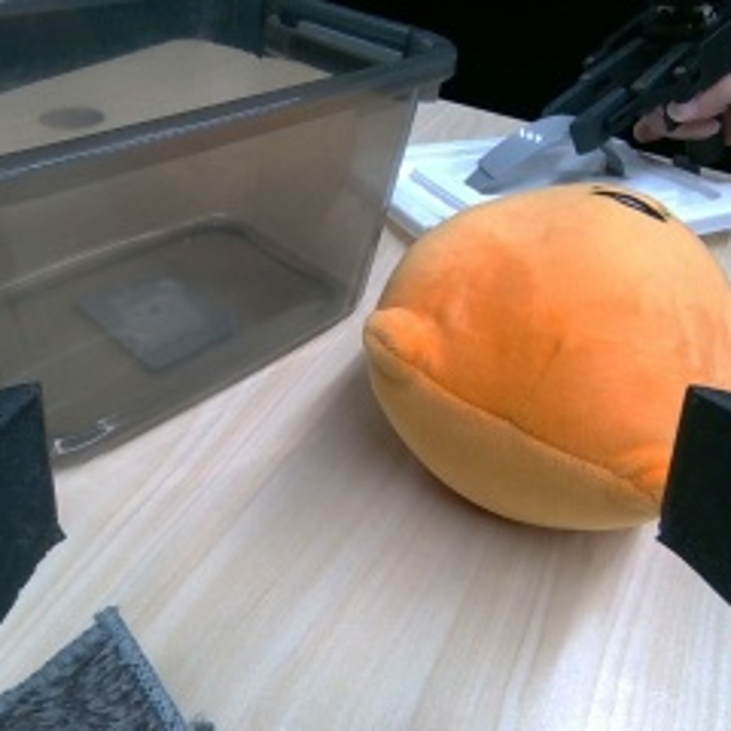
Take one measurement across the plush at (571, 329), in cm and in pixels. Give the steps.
Actual size ~ 12.1 cm
Opposite edges: (455, 489), (661, 206)
Size in pixels = sqrt((661 - 455)**2 + (489 - 206)**2) = 350 px
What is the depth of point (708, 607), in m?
0.22
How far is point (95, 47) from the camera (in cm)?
31.4
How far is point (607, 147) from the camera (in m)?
0.45
